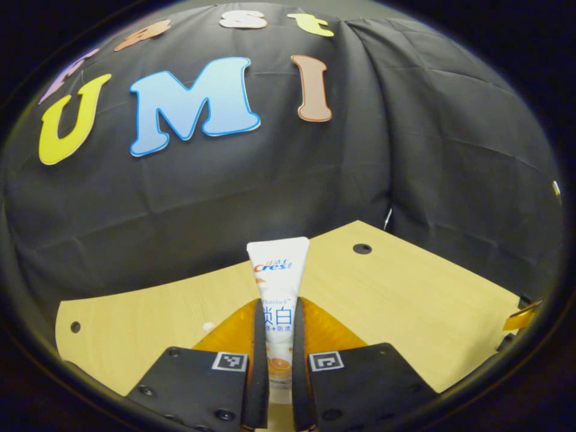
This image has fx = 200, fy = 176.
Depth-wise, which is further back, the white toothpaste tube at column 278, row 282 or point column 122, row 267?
Point column 122, row 267 is farther.
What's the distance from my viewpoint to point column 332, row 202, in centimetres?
Its depth is about 81.2 centimetres.
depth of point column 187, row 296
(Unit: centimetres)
Around 41.5 centimetres.
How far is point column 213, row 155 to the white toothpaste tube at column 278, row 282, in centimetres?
Close to 53.5 centimetres.
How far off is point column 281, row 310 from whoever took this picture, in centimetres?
It's about 11.6 centimetres away.
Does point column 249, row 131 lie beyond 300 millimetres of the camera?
Yep.
